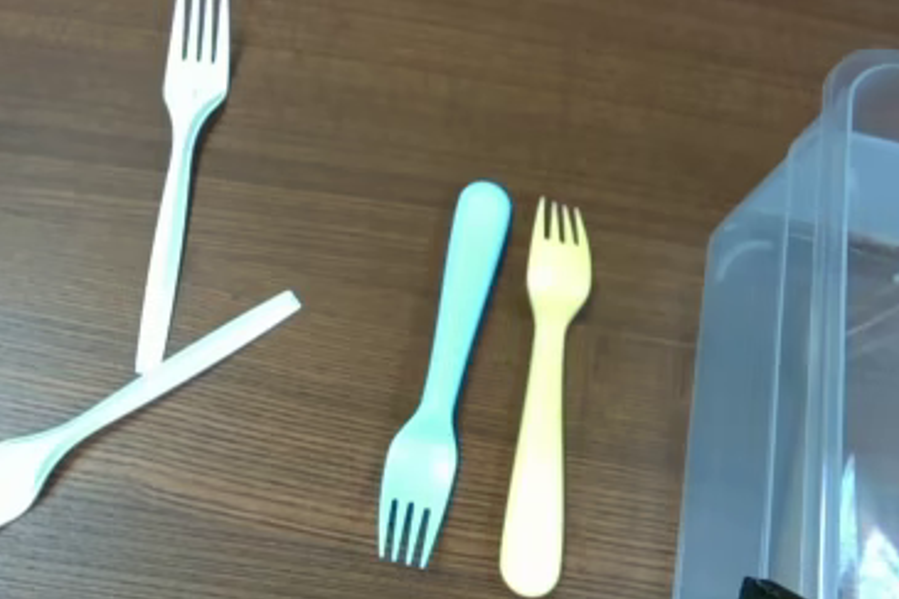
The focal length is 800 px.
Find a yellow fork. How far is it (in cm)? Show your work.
Position in the image: (560, 245)
Edges: (528, 596), (565, 208)
Size in the image = sqrt((565 - 528)^2 + (596 - 208)^2) = 390 px
Physical size ≈ 15.7 cm
Distance = focal length * physical size / size in the image = 800 * 15.7 / 390 = 32.2 cm
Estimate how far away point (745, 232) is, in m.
0.30
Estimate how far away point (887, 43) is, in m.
0.38
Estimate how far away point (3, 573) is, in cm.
27.5
